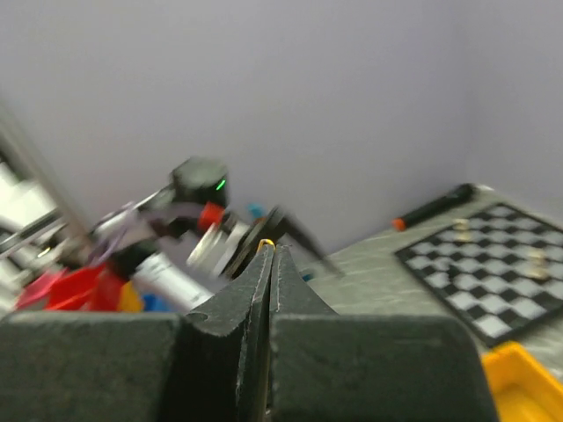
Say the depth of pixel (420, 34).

32.2 inches

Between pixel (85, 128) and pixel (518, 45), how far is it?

36.4 inches

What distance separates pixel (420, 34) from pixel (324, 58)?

9.6 inches

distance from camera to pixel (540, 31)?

25.6 inches

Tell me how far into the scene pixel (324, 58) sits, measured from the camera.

31.1 inches

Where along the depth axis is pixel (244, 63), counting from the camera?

29.7 inches

